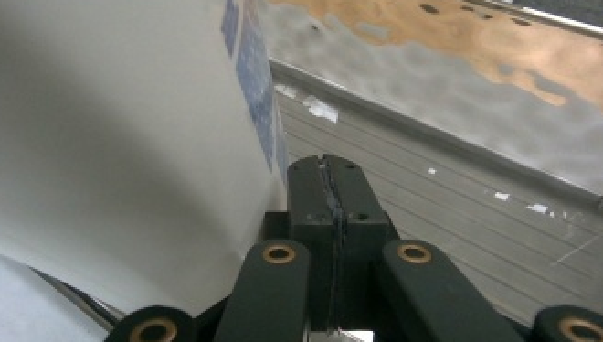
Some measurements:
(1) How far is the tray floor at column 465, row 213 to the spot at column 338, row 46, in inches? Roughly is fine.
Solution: About 4 in apart.
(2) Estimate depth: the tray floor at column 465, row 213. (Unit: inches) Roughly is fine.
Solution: 7 in from the camera.
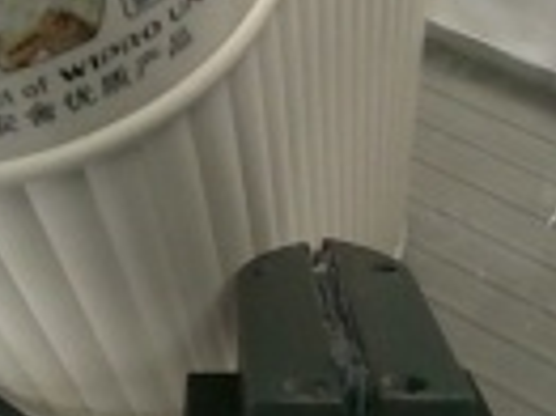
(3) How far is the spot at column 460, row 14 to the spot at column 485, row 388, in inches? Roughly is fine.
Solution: About 4 in apart.
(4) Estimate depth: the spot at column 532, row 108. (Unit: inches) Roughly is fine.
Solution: 9 in from the camera.
